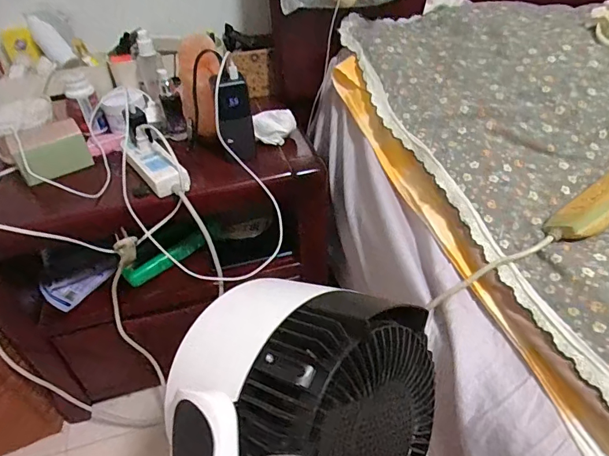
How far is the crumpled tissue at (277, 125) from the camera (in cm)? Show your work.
Edge pixels: (253, 127), (296, 127)
Physical size ≈ 7.8 cm
Apparent size = 296 − 253 = 43 px
Focal length ≈ 440 px
Distance from the camera = focal length × physical size ÷ apparent size = 440 × 7.8 ÷ 43 = 79.8 cm
